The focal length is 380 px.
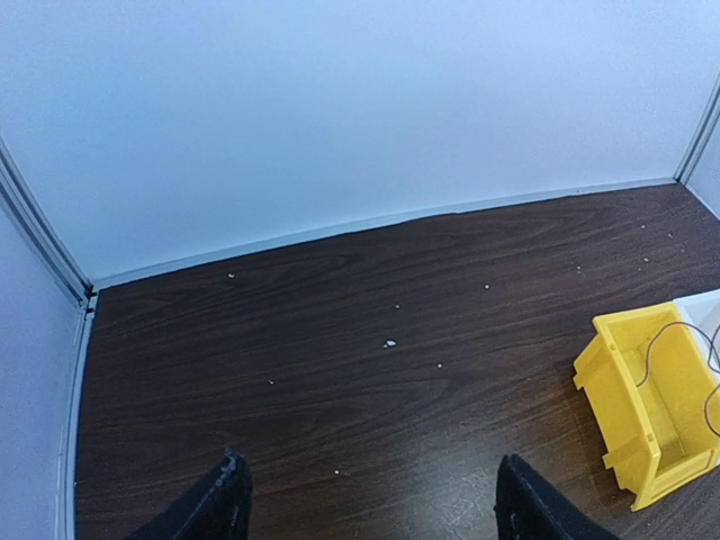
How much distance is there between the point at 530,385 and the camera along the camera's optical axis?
0.350 metres

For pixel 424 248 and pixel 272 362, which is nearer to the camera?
pixel 272 362

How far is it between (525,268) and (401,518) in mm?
329

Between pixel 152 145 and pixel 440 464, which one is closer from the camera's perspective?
pixel 440 464

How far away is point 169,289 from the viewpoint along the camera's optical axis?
0.435m

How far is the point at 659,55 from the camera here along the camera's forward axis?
416mm

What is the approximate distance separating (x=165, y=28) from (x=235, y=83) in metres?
0.098

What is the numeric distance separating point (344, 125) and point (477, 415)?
13.61 inches

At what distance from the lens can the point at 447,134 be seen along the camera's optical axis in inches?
18.11

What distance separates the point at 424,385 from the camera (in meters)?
0.355

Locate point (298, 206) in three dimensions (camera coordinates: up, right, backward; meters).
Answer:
(0.098, -0.093, -0.486)

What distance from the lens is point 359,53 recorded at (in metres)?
0.356

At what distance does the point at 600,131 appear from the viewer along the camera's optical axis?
0.512 meters

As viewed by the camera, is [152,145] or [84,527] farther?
[152,145]

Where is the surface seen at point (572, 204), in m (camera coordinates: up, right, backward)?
(0.125, 0.328, -0.545)

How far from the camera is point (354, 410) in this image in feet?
1.110

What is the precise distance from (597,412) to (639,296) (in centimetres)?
20.5
